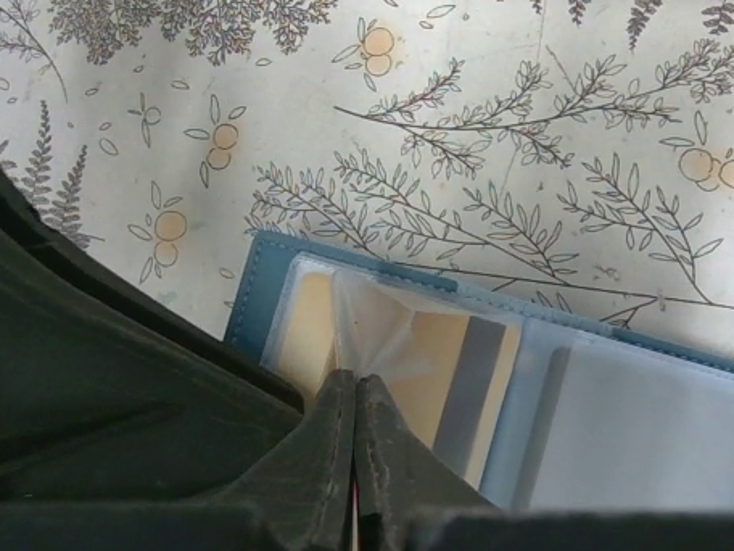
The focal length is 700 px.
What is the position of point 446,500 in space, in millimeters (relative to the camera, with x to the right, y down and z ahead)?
(9, 27, 81)

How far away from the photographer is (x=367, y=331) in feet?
0.509

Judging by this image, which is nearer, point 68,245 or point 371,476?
point 371,476

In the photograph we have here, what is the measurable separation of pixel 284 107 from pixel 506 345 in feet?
0.388

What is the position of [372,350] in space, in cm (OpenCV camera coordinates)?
(0.1, 1.7, 15.5)

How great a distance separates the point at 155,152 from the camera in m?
0.251

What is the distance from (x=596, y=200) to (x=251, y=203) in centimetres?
11.1

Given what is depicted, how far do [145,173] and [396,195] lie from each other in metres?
0.094

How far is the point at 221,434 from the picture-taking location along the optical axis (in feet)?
0.507

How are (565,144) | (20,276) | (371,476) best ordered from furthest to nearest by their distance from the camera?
(565,144) > (20,276) > (371,476)

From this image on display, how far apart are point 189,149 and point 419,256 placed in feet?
0.304

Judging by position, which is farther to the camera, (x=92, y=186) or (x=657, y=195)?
(x=92, y=186)

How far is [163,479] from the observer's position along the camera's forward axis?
0.151m

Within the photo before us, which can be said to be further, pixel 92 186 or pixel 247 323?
pixel 92 186

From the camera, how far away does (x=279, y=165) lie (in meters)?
0.236

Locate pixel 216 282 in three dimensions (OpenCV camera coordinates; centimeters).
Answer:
(-5.2, 0.3, 23.8)

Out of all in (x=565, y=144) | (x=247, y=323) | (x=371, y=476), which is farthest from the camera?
(x=565, y=144)

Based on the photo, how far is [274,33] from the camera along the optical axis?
0.796 feet

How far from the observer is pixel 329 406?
4.68 inches

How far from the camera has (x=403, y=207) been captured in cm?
22.2

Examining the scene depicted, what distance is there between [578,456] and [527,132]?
9.7 cm

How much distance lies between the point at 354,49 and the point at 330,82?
0.014 m

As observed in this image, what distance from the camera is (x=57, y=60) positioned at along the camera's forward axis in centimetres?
26.9
